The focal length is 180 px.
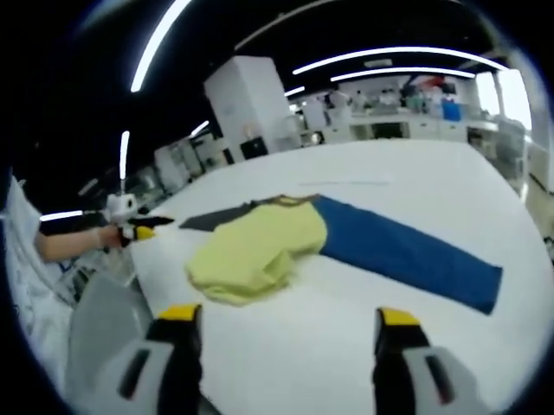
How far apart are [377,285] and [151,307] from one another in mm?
456

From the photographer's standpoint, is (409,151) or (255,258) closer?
(255,258)

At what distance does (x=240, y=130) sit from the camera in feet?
9.370

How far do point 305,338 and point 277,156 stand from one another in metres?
1.184

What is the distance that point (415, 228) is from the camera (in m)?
0.265

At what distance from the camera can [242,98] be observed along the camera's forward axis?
7.978 ft

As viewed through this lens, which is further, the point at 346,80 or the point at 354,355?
the point at 346,80

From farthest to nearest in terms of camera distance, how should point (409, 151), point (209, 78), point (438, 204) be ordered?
1. point (209, 78)
2. point (409, 151)
3. point (438, 204)

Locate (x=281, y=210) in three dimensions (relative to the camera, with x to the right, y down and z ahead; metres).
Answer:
(-0.008, -0.032, 0.469)

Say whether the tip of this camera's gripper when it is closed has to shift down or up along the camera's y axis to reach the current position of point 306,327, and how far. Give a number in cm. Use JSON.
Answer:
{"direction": "down", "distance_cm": 7.4}

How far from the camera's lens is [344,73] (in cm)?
451.9

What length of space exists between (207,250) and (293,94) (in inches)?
252.58

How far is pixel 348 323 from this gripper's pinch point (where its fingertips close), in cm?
10.7

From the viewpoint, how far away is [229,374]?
15.9cm

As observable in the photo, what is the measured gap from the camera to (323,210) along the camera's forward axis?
0.410m

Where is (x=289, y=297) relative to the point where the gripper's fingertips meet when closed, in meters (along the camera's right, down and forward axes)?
(-0.004, 0.053, 0.119)

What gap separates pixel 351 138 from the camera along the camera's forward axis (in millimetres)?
2115

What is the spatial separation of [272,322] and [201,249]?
0.263 meters

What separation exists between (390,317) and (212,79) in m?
3.806

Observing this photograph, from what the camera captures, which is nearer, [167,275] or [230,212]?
[167,275]

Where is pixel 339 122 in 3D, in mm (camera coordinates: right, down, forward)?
(757, -1389, 2149)

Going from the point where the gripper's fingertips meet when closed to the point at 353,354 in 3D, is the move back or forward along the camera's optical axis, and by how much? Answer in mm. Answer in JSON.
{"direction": "forward", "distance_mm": 20}

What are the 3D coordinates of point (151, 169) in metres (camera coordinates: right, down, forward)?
(-4.302, -1.726, 4.558)

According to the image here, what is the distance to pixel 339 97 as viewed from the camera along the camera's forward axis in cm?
344.3

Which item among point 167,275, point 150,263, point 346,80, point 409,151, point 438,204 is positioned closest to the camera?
point 438,204

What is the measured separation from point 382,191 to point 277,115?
10.171ft

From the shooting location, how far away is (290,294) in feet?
0.825
